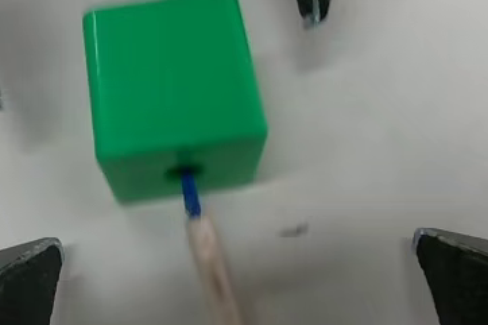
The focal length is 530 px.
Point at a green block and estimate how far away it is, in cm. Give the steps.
Location: (175, 97)
Edge pixels: (162, 2), (185, 167)
Size in the image = √((185 - 162)² + (167 - 2)²) = 167 px
Real size ≈ 3.0 cm
Distance from the camera = focal length · real size / size in the image = 530 · 3.0 / 167 = 9.5 cm
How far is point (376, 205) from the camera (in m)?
0.111
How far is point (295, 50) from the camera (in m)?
0.121
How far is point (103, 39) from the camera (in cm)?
9.2
